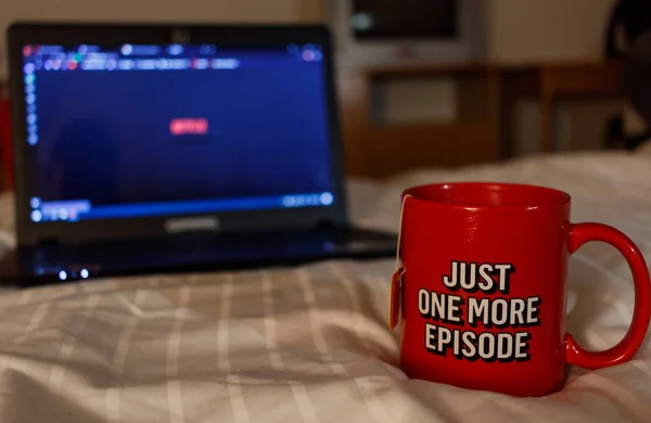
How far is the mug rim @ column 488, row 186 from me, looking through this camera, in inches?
24.7
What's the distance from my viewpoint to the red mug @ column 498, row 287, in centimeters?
55.4
